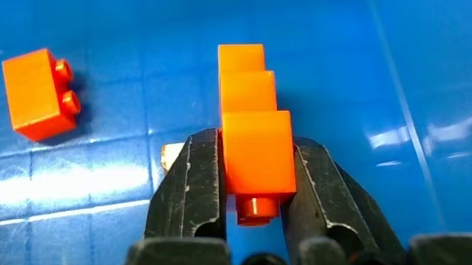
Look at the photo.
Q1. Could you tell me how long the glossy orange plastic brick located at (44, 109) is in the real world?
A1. about 1.4 inches

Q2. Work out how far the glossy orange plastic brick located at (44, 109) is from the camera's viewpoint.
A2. about 5.3 inches

